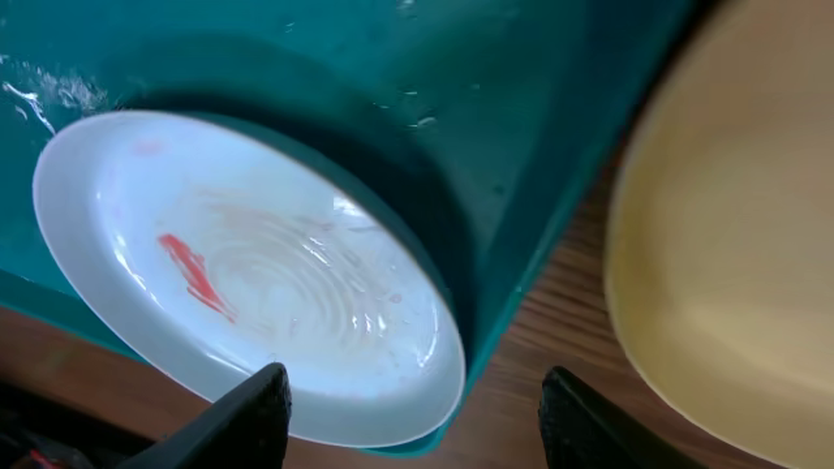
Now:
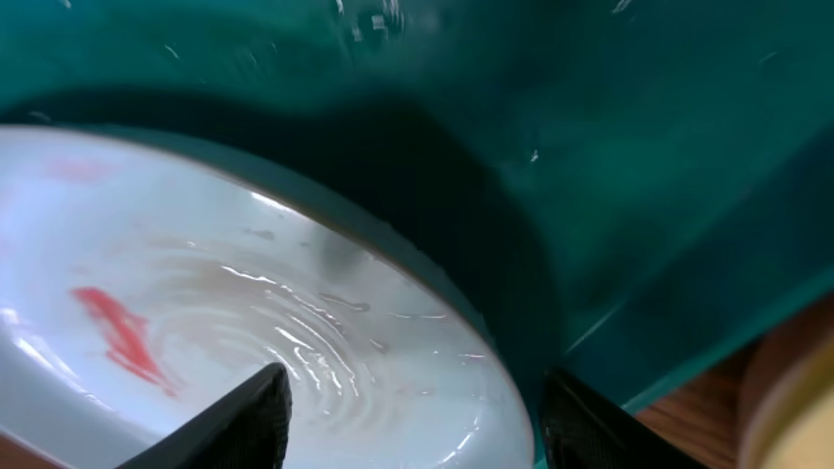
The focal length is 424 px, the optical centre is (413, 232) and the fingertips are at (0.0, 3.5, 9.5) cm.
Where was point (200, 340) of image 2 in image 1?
[240, 269]
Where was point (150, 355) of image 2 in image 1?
[211, 287]
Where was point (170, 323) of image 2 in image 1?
[219, 258]
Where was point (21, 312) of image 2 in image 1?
[127, 256]
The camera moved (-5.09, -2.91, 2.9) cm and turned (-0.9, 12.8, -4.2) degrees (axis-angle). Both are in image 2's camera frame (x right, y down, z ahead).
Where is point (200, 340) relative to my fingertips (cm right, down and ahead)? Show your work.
In image 1: (240, 269)
Lens distortion: small
Without the rotation = (240, 269) rotated by (0.9, -12.8, 4.2) degrees = (114, 248)
Shift in y = 248 - 340 = -92 px
Pixels from centre = 248 - 232 = 16 px
Depth = (focal length * move down - pixels from centre * move ahead) / shift = (424 * (-2.91) - 16 * 2.9) / (-92) = (-1233.84 - 46.4) / (-92) = -1280.24 / (-92) = 13.9 cm
Right of the camera = (x - centre x) * depth / focal length = (200 - 413) * 13.9 / 424 = -7.0 cm
Down from the camera = (y - centre y) * depth / focal length = (340 - 232) * 13.9 / 424 = 3.5 cm
From the fingertips = (right, down, depth) - fingertips = (-7.0, 3.5, 13.9) - (0.0, 3.5, 9.5) = (-7.0, 0.0, 4.4) cm
Between the fingers? no
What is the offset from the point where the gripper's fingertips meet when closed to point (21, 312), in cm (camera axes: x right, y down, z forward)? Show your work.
In image 1: (127, 256)
Lens distortion: small
Without the rotation = (127, 256) rotated by (0.9, -12.8, 4.2) degrees = (-39, 224)
Shift in y = 224 - 312 = -88 px
Pixels from centre = 224 - 232 = -8 px
Depth = (focal length * move down - pixels from centre * move ahead) / shift = (424 * (-2.91) - (-8) * 2.9) / (-88) = (-1233.84 - (-23.2)) / (-88) = -1210.64 / (-88) = 13.8 cm
Right of the camera = (x - centre x) * depth / focal length = (21 - 413) * 13.8 / 424 = -12.8 cm
Down from the camera = (y - centre y) * depth / focal length = (312 - 232) * 13.8 / 424 = 2.6 cm
From the fingertips = (right, down, depth) - fingertips = (-12.8, 2.6, 13.8) - (0.0, 3.5, 9.5) = (-12.8, -0.9, 4.3) cm
Between the fingers? no
